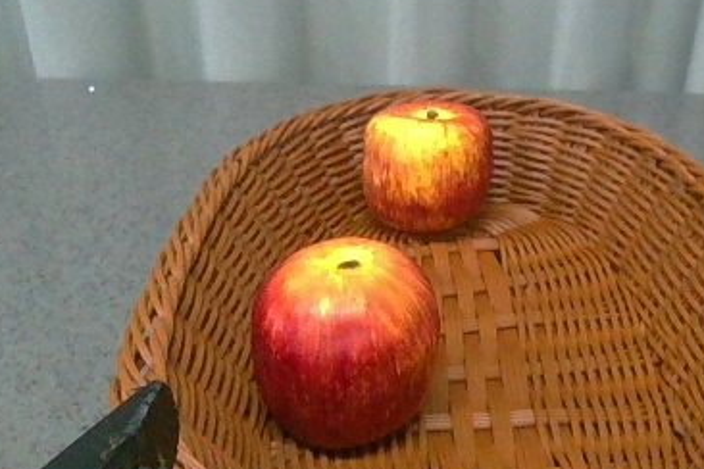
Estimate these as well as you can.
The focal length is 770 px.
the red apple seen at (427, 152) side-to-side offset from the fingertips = Left: 0.1 in.
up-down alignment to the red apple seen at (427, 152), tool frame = Down: 3.4 in.
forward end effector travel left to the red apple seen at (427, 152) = 10.6 in.
